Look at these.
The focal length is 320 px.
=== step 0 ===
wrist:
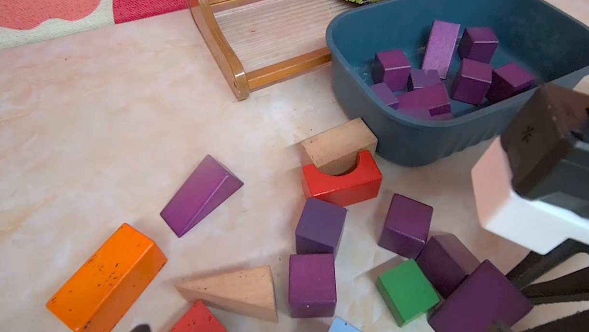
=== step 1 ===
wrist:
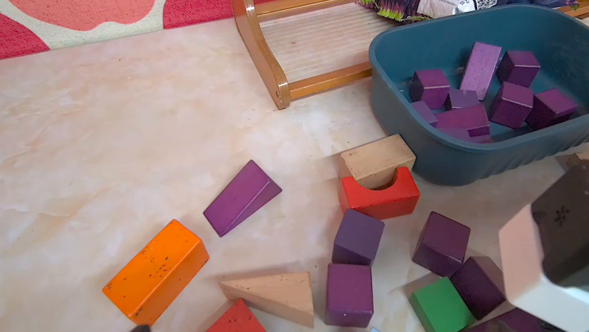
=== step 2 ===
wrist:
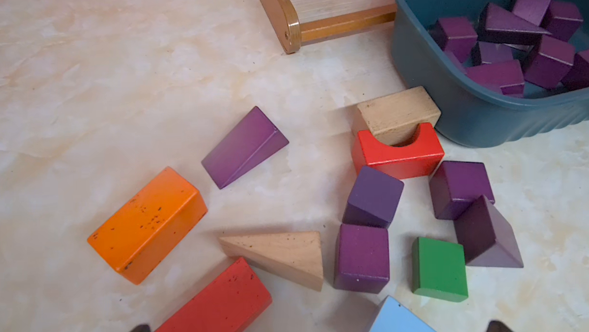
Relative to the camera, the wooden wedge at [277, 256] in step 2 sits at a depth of 184 mm.
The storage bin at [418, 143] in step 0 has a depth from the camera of 255 mm.
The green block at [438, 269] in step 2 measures 32 mm across.
